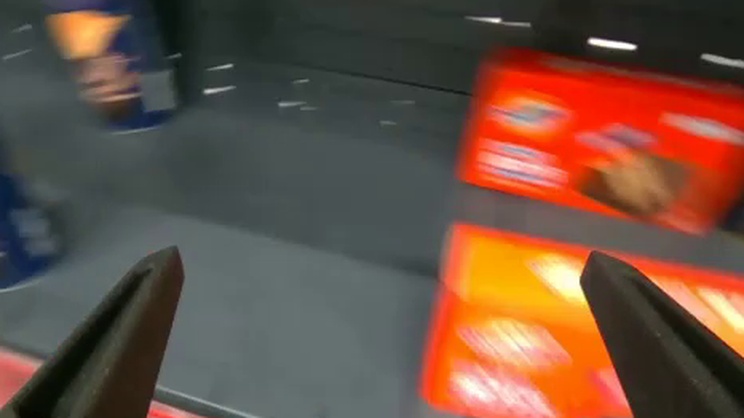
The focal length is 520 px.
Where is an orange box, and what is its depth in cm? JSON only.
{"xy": [644, 145], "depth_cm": 37.9}
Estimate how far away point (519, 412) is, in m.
0.275
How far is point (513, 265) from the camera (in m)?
0.230
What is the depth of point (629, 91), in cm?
36.0
